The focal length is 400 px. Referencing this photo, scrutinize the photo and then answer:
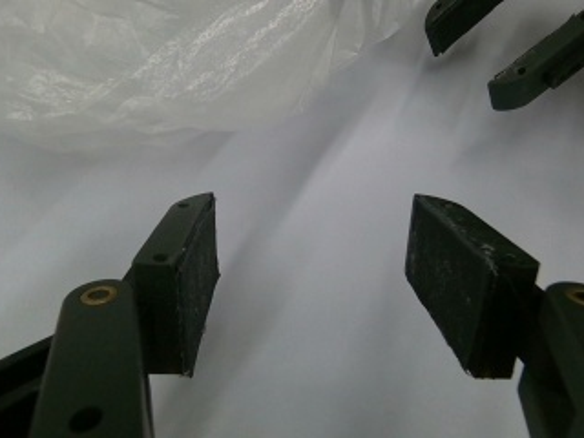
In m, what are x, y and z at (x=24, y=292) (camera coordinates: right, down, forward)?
(-0.086, 0.024, 0.123)

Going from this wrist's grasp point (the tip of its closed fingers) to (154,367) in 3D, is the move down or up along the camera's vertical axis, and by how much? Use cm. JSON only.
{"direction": "down", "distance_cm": 2.6}

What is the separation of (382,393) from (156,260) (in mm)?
101

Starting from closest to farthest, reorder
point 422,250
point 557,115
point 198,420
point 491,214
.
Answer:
point 422,250
point 198,420
point 491,214
point 557,115

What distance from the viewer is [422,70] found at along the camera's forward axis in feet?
0.695

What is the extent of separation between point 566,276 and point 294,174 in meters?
0.127

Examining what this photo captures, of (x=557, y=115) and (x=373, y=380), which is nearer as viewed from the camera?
(x=373, y=380)

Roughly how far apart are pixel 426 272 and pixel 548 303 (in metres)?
0.030

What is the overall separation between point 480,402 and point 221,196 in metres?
0.122

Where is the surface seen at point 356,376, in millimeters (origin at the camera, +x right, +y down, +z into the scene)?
(22, 55, 138)

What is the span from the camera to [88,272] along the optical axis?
0.428ft

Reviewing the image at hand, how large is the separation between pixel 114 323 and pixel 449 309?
0.065 m

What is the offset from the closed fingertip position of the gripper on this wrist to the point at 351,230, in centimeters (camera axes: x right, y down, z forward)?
(1.9, 0.3, 5.0)

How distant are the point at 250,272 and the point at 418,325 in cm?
6.7

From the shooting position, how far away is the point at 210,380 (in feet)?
0.415

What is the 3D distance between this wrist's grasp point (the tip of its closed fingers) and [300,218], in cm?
4.6

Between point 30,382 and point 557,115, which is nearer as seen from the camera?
point 30,382

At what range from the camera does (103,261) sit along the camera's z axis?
13.3 centimetres

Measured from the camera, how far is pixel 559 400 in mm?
62

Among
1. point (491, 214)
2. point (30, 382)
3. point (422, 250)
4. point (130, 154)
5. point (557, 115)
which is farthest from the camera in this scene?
point (557, 115)

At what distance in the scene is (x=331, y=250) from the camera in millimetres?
156

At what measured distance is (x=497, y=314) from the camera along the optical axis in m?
0.073

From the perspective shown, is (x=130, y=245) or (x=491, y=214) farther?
(x=491, y=214)

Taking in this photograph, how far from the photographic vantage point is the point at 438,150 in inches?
7.51

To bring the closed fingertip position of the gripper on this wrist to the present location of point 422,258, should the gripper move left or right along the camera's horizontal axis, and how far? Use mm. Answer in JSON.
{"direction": "right", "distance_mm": 27}

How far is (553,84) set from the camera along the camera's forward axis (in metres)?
0.167

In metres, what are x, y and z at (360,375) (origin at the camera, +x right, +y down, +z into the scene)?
(0.024, 0.054, 0.139)
